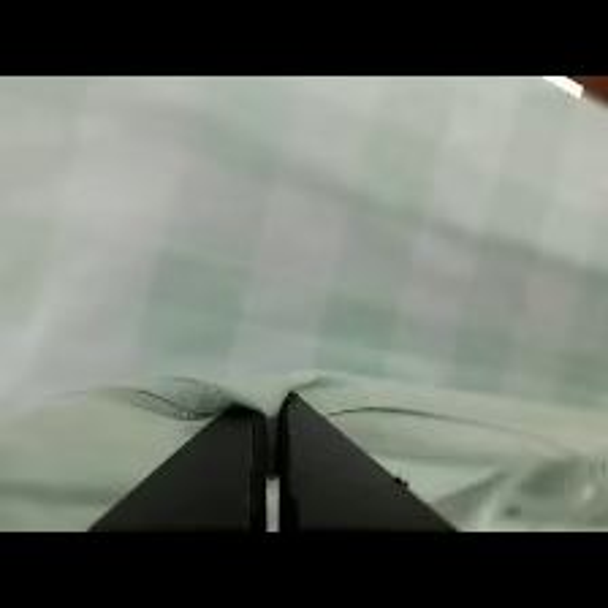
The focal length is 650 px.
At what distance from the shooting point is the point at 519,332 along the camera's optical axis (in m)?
0.337

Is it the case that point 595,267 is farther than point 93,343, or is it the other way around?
point 595,267

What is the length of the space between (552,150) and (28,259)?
257 mm

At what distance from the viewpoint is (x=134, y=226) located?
0.243 meters

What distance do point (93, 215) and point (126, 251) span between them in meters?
0.017

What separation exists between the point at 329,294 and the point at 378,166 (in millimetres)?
60

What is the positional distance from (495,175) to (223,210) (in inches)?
5.66

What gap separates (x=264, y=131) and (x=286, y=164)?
0.016 meters

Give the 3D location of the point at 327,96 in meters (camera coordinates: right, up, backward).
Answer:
(0.018, 0.090, -0.270)

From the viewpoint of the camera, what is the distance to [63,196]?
231 mm

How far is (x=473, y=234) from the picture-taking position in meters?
0.313

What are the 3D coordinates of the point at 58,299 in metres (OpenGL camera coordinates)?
(-0.080, 0.005, -0.233)

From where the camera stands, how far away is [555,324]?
34.8 cm

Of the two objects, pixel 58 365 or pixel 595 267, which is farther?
pixel 595 267

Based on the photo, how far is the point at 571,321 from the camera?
1.157ft

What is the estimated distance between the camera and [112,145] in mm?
235

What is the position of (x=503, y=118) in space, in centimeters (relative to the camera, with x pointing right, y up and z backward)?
(10.6, 9.5, -31.4)

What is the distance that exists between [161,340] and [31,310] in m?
0.049

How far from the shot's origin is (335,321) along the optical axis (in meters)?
0.286

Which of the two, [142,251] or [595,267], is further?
[595,267]

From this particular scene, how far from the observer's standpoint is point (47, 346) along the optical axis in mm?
234
